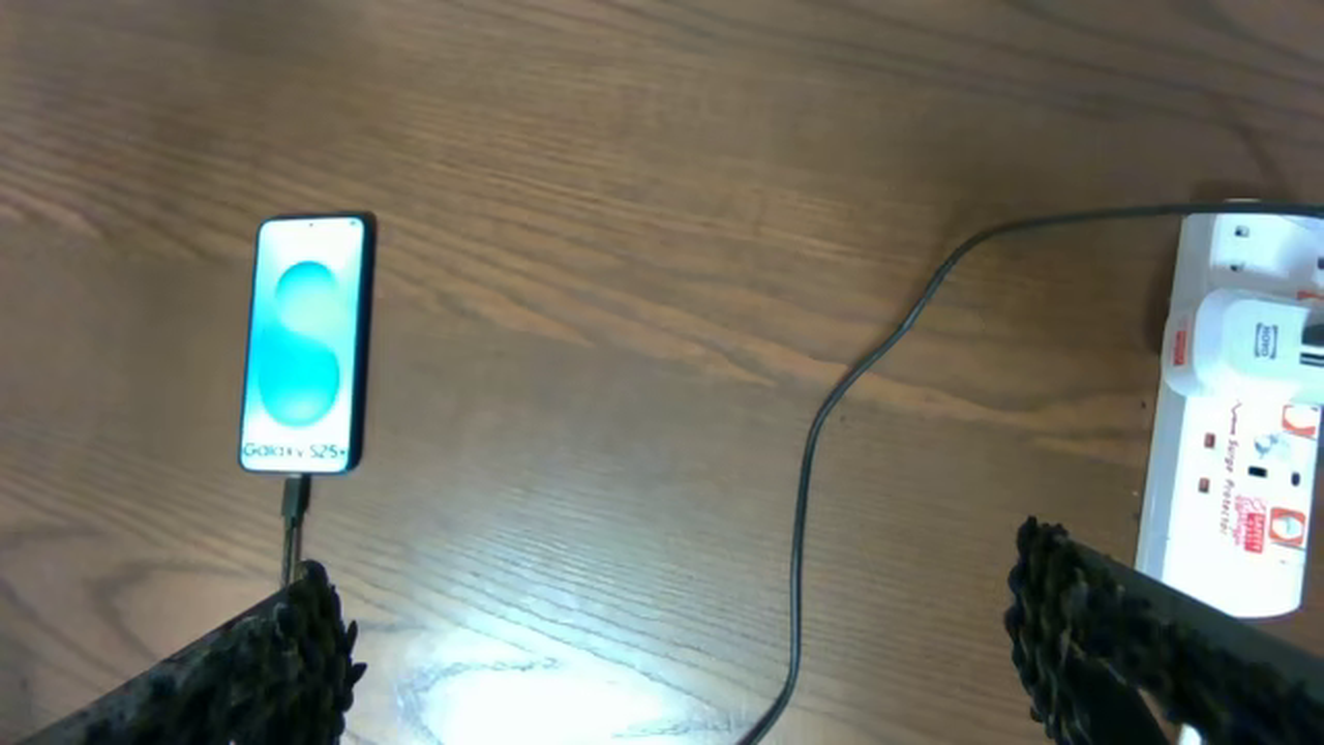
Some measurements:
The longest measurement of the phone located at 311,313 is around 6.2 in.
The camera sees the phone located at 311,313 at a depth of 16.0 in.
